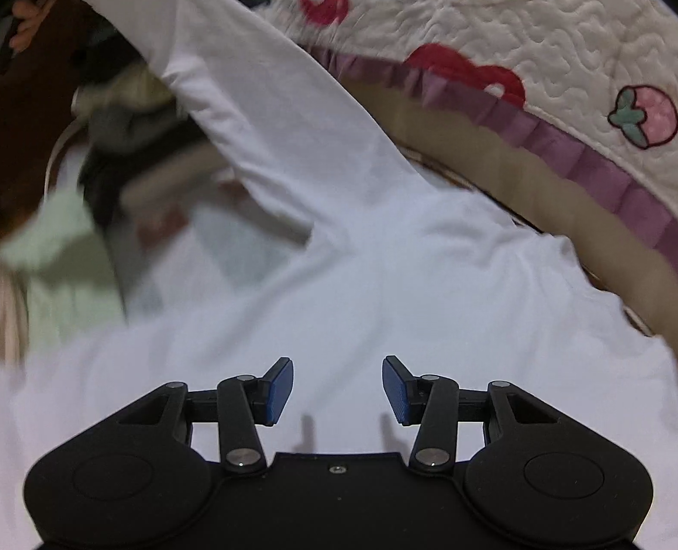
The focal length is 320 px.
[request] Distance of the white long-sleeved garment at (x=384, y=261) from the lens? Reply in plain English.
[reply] The z-distance from the camera to the white long-sleeved garment at (x=384, y=261) is 28.8 centimeters.
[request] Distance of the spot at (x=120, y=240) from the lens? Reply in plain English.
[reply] The z-distance from the camera to the spot at (x=120, y=240) is 36.0 centimeters.
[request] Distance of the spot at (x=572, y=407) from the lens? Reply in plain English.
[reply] The z-distance from the camera to the spot at (x=572, y=407) is 19.0 centimeters.
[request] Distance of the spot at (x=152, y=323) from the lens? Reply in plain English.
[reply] The z-distance from the camera to the spot at (x=152, y=323) is 26.9 centimeters.
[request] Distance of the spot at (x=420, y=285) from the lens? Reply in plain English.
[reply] The z-distance from the camera to the spot at (x=420, y=285) is 27.0 centimeters.
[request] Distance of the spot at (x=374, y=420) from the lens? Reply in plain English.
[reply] The z-distance from the camera to the spot at (x=374, y=420) is 20.6 centimeters.
